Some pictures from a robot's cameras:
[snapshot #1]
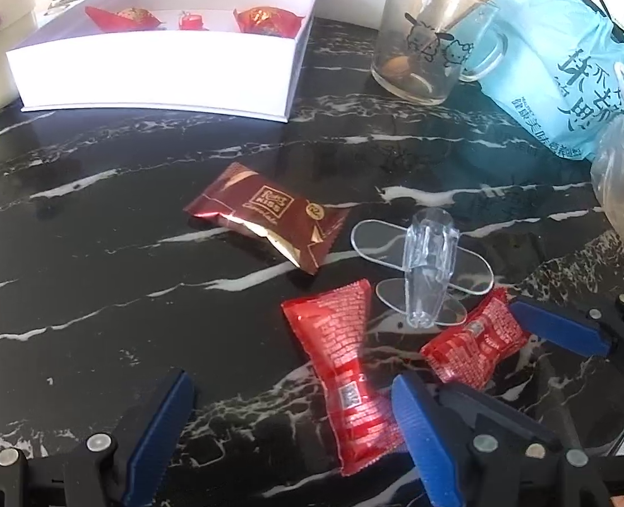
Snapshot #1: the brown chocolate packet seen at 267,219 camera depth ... 15.2 cm.
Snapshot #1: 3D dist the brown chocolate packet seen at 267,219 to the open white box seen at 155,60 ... 13.1 cm.
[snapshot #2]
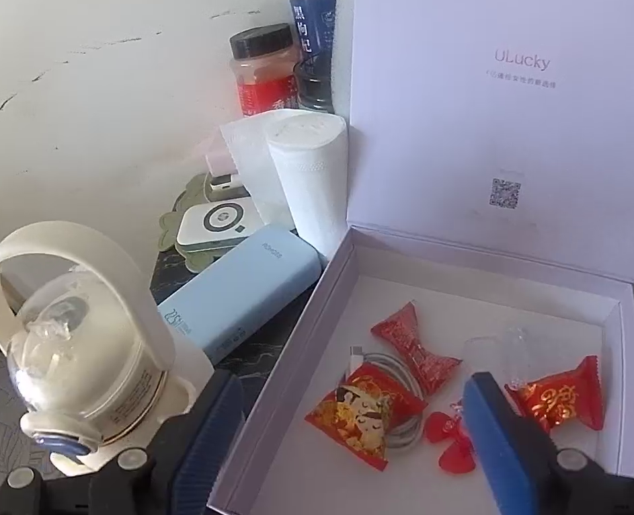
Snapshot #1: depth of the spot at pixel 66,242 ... 13.9 cm.
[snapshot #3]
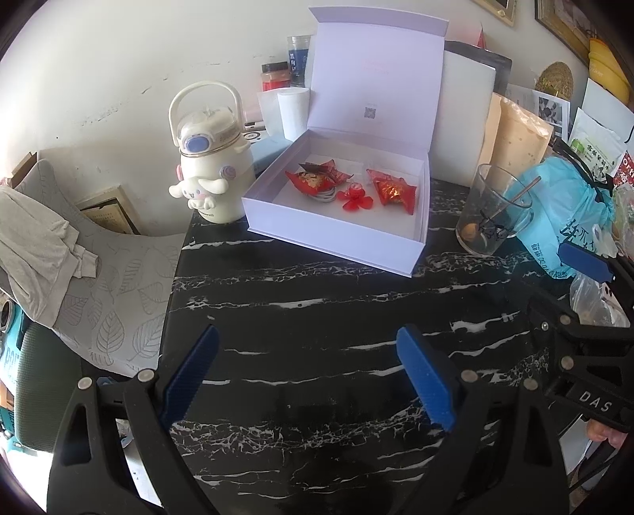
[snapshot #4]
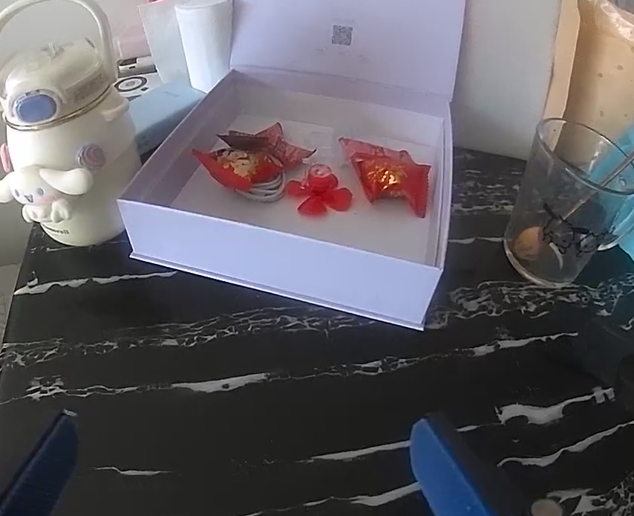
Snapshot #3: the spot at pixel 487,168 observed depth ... 24.4 cm.
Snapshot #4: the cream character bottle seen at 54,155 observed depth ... 25.7 cm.
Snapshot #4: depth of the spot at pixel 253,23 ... 40.9 cm.
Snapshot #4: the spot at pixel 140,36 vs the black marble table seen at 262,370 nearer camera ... The black marble table seen at 262,370.
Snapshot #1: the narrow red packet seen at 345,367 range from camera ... 12.1 cm.
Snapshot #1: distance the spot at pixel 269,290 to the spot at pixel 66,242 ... 10.6 cm.
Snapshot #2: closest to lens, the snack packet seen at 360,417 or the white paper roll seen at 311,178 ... The snack packet.
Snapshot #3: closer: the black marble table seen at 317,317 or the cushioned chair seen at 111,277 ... The black marble table.
